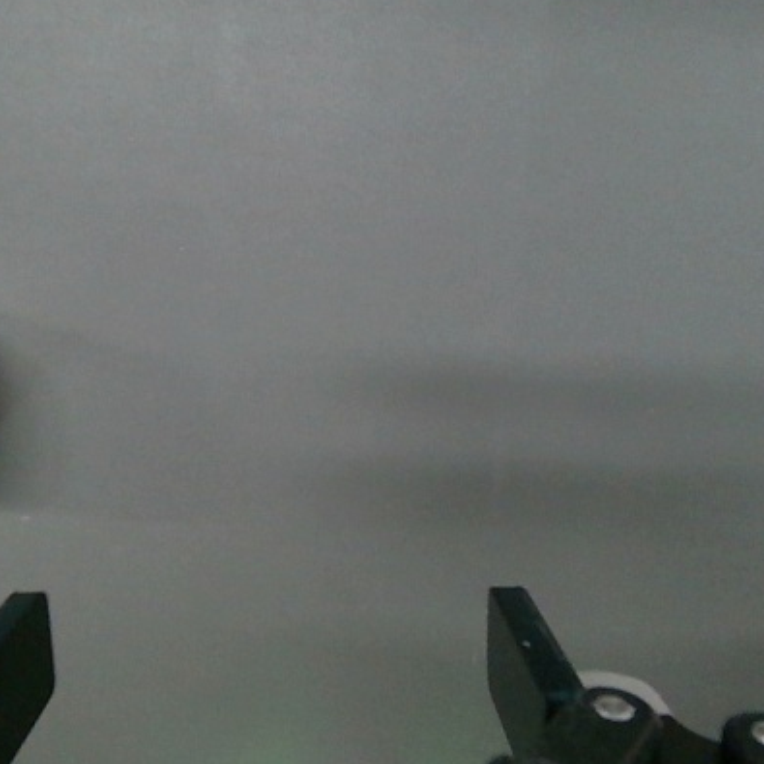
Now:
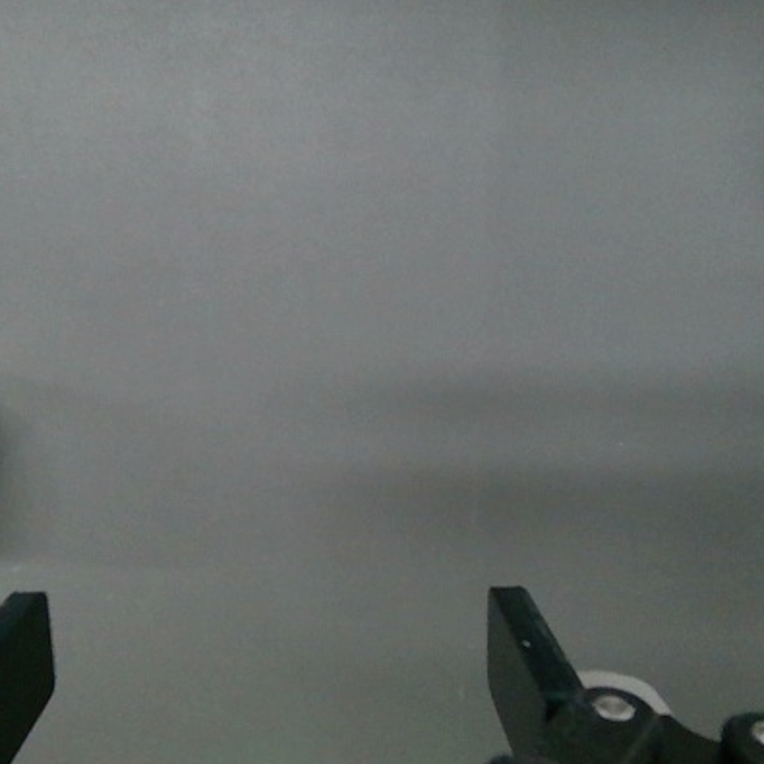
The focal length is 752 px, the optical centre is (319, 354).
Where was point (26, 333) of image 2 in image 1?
[40, 275]
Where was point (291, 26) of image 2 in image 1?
out of view
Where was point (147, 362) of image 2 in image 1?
[166, 309]
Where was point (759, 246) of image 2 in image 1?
out of view
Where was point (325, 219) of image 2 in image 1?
[357, 165]
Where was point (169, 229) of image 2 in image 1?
[193, 170]
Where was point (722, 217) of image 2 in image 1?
out of view
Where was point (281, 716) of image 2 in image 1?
[290, 675]
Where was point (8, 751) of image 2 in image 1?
on the gripper
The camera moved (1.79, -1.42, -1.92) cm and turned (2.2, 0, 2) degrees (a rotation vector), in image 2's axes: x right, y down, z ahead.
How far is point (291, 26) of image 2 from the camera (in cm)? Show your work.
Same point in image 1: out of view, so can't triangulate
Depth ≈ 52.9 cm
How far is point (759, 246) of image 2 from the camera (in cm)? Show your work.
Same point in image 1: out of view, so can't triangulate
Depth ≈ 53.9 cm
